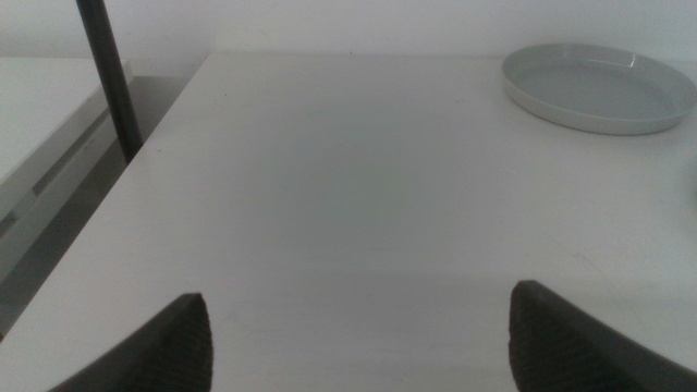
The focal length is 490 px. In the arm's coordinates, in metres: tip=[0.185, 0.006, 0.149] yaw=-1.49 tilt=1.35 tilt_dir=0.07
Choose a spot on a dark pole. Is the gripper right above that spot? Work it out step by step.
Dark pole: at (122, 114)
Spot straight below the gripper: below the picture
Gap right in the picture ≈ -0.186 m
Gap up in the picture ≈ 0.302 m
Picture right, in the arm's axes = (cos(yaw), sin(yaw)) = (cos(-1.49), sin(-1.49)) = (0.081, -0.997)
Picture up, in the arm's axes = (-sin(yaw), cos(yaw)) = (0.997, 0.081)
Move = gap right × picture right + gap up × picture up = -0.186 × (0.081, -0.997) + 0.302 × (0.997, 0.081) = (0.286, 0.210) m
Target = tip + move = (0.185, 0.006) + (0.286, 0.210) = (0.471, 0.216) m
Length of the move = √(0.286² + 0.210²) = 0.355 m
Lined up (within 0.02 m)? 0.355 ≥ 0.02, so no
